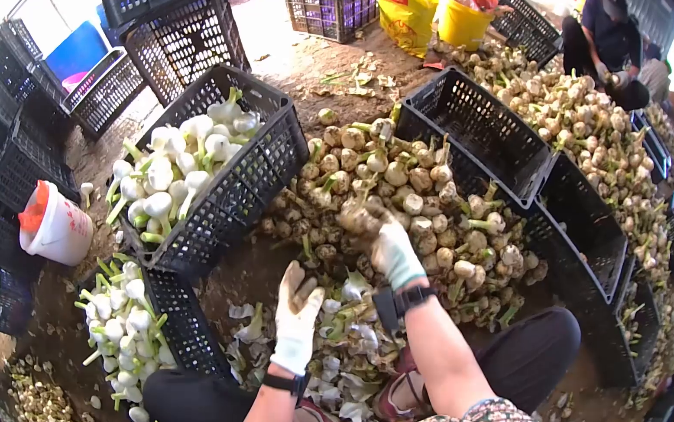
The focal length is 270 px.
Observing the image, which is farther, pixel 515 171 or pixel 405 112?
pixel 515 171

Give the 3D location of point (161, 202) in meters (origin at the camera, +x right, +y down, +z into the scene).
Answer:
(-0.341, -0.016, 0.439)

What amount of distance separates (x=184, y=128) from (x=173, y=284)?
40.5 centimetres

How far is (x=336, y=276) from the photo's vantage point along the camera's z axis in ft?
2.27

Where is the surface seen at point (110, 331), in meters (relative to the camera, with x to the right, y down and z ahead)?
(-0.507, 0.280, 0.393)

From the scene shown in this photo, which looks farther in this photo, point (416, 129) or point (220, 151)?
point (416, 129)

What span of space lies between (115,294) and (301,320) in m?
0.48

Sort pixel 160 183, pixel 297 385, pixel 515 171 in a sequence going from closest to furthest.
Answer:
pixel 297 385 → pixel 160 183 → pixel 515 171

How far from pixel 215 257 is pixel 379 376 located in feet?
1.71

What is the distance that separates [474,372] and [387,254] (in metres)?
0.25

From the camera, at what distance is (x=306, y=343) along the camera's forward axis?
13.90 inches

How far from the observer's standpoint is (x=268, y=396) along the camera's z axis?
30.4 cm

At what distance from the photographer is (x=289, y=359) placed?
34.5 cm

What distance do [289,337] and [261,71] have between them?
3.020 ft

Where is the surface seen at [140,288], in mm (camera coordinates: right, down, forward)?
(-443, 179, 467)

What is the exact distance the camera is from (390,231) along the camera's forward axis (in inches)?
18.44

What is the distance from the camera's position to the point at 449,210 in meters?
0.62

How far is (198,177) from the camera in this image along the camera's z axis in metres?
0.46

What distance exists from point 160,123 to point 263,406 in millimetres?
637

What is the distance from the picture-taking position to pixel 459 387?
27.0 centimetres

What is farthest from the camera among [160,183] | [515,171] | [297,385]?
[515,171]

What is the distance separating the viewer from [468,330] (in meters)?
0.63
